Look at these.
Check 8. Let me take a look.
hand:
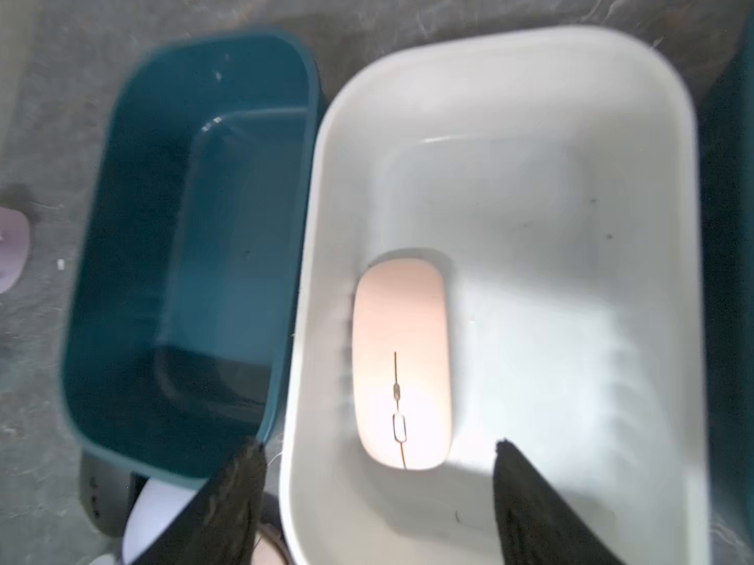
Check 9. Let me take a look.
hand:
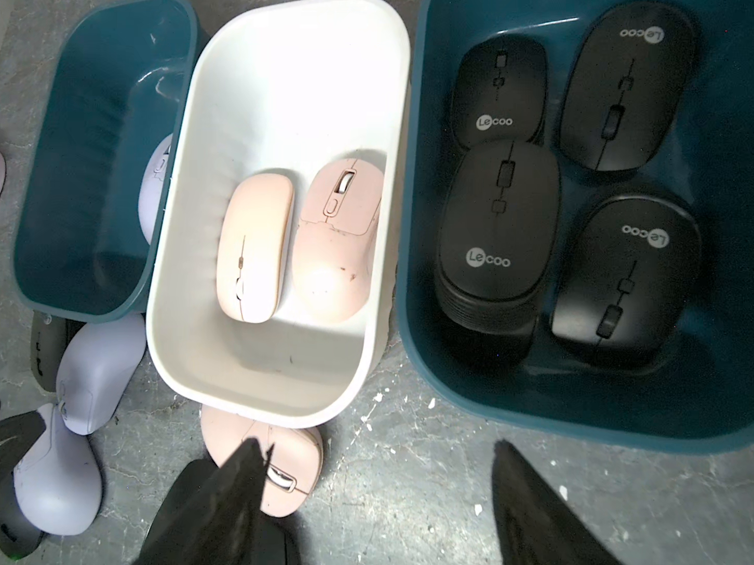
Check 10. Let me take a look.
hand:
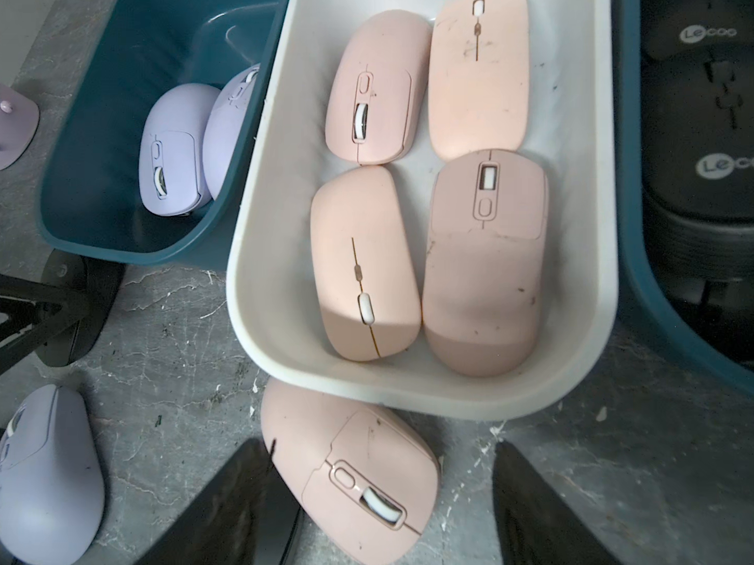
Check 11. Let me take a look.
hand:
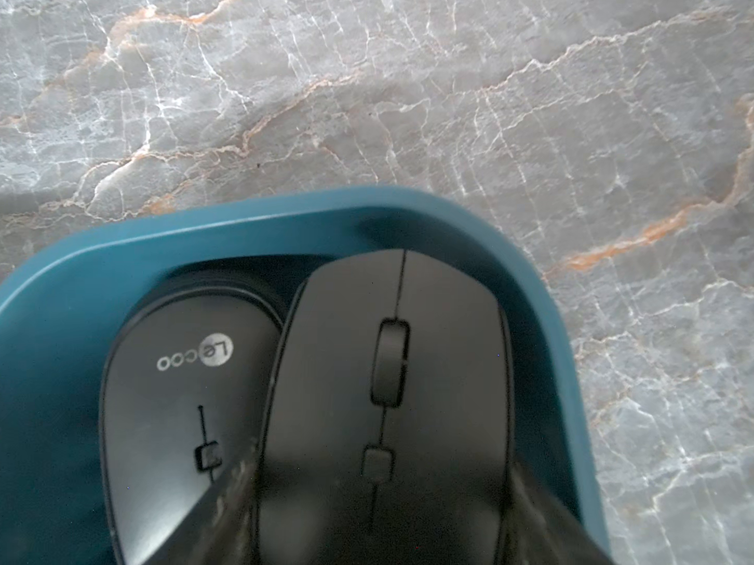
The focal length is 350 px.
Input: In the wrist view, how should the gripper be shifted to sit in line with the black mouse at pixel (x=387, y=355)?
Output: Move 0.1 cm right and 3.6 cm up.
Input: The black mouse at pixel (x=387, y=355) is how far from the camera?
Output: Maybe 7.6 cm.
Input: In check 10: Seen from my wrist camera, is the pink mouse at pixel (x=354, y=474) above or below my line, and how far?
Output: Shift 6.5 cm down to line up.
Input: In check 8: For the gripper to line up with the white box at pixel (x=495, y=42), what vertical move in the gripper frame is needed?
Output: That's 9.8 cm up, gripper frame.
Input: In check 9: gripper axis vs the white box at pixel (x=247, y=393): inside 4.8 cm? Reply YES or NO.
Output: NO
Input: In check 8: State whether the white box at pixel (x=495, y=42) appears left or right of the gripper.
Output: Right!
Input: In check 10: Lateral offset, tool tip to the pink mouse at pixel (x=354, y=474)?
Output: Best guess: 1.3 cm left.
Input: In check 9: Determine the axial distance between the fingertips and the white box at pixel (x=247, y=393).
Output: Around 9.7 cm forward.
